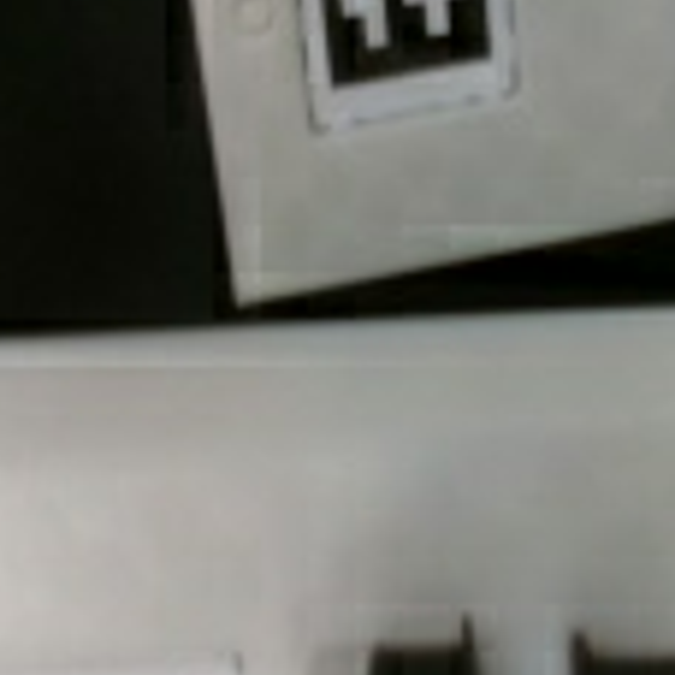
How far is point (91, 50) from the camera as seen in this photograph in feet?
0.43

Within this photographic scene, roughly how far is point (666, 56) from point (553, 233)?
18 millimetres

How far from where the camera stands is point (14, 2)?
13.0 centimetres

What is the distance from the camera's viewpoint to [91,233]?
137 mm

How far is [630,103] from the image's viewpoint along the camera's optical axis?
0.11 m

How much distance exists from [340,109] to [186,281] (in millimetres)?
33

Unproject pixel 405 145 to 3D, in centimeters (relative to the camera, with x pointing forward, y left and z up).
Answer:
(11.5, -0.8, 1.3)

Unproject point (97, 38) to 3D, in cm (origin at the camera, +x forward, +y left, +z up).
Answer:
(13.0, 3.2, 2.3)

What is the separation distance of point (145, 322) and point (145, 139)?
16 millimetres

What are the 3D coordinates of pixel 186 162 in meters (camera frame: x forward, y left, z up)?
(0.132, 0.021, 0.014)

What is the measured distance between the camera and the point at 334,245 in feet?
0.39

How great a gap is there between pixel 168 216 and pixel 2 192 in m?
0.02

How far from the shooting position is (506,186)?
4.50 inches

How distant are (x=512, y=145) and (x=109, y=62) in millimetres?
55

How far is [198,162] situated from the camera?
0.434 ft

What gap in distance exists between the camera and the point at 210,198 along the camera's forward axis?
5.26 inches

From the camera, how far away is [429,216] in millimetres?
116
